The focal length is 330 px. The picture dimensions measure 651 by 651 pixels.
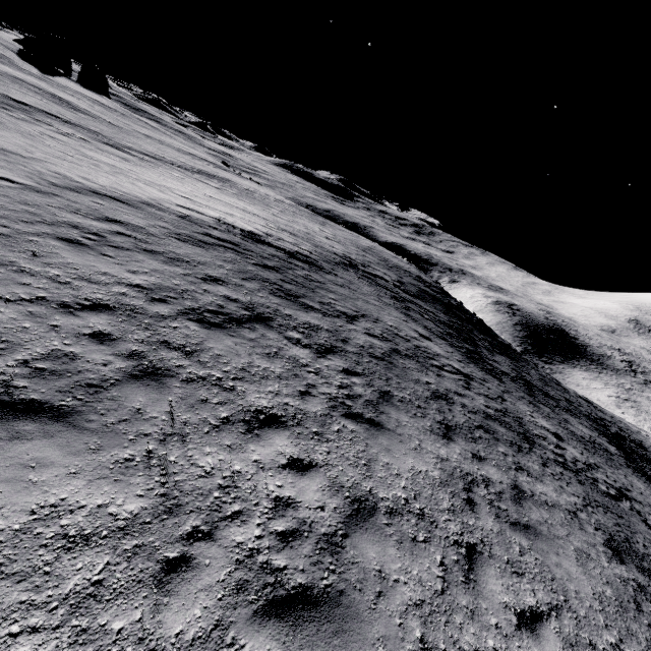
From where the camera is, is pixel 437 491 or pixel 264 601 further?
pixel 437 491

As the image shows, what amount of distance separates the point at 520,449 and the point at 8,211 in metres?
16.8

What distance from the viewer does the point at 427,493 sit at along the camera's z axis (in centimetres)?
633

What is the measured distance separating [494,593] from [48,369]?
7567mm

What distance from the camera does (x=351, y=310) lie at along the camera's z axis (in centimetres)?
1470

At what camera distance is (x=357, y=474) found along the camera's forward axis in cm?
580

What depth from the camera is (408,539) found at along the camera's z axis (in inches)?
202

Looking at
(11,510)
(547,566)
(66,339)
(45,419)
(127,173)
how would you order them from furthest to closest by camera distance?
(127,173) → (547,566) → (66,339) → (45,419) → (11,510)

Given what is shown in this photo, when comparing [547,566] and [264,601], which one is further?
[547,566]

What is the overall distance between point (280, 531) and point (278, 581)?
58 centimetres

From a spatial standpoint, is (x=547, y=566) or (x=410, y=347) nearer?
(x=547, y=566)

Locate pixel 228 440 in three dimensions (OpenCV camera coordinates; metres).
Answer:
(-1.54, 1.82, 5.14)

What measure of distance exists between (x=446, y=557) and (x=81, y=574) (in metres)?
4.92

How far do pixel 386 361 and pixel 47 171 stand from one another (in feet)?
47.8

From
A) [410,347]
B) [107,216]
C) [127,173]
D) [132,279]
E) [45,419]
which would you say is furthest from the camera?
[127,173]

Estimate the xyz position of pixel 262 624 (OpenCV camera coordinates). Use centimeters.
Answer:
(-63, 302, 329)

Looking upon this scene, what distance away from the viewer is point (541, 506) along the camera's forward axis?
8398 millimetres

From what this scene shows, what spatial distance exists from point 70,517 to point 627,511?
17.2 m

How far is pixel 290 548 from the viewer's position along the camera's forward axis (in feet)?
13.4

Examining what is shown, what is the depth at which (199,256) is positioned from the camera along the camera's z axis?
11.4m

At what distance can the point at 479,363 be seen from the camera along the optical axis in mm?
20141

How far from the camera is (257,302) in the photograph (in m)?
10.3

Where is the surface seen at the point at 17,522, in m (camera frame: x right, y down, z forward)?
(-2.96, 1.89, 3.13)
